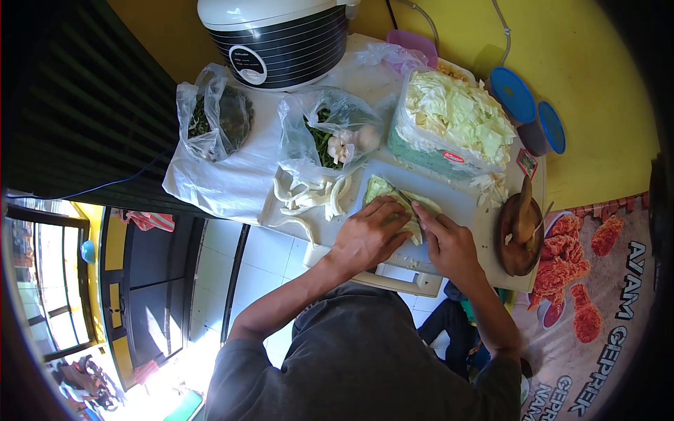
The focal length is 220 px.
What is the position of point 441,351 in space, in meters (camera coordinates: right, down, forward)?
(0.826, 1.137, 1.267)

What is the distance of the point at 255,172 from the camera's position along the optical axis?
361 mm

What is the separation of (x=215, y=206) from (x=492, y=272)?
585 mm

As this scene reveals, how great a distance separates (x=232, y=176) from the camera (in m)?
0.36

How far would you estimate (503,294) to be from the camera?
3.673 feet

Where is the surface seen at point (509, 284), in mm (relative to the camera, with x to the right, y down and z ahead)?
(414, 184, 368)

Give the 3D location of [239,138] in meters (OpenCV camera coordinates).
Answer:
(-0.172, -0.122, 0.344)

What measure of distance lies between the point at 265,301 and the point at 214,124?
299mm

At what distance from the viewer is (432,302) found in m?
1.34

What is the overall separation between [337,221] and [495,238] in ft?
1.14

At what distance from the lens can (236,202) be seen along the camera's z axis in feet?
1.16

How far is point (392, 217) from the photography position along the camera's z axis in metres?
0.35

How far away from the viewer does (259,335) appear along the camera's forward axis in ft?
0.97

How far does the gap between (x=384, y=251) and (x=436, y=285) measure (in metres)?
0.17

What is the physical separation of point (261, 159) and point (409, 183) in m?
0.27

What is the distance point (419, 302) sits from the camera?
1.34 m

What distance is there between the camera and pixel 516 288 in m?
0.37

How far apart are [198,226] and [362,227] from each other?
1260 millimetres
